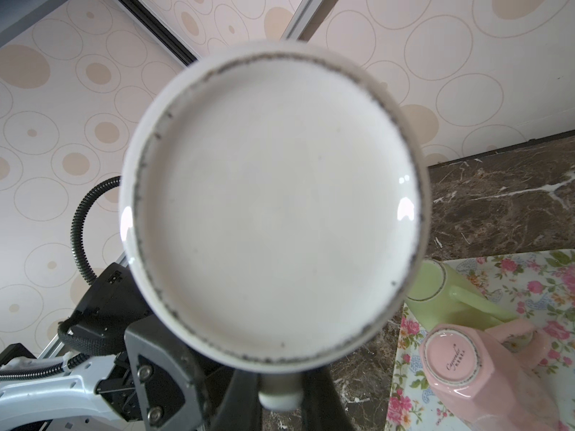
Pixel (125, 57) and pixel (483, 262): which is further from the camera? pixel (125, 57)
Estimate the camera's range to pixel (525, 189). 38.2 centimetres
Pixel (125, 57) is how far from pixel (69, 408)? 79.3 centimetres
